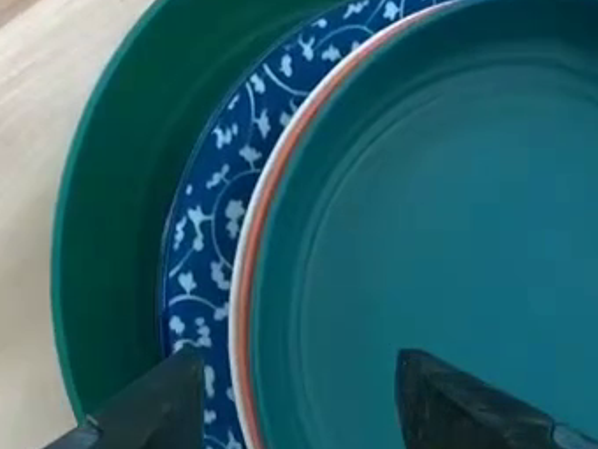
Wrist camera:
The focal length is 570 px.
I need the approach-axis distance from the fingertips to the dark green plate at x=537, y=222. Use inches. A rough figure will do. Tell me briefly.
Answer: The dark green plate at x=537, y=222 is 3 inches ahead.
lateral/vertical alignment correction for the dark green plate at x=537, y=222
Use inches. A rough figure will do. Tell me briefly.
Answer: Shift 3 inches to the right and 0 inches up.
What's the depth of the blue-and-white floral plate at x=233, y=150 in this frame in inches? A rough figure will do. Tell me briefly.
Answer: The camera is 7 inches from the blue-and-white floral plate at x=233, y=150.
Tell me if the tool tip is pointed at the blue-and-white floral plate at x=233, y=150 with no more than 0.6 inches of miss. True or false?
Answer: false
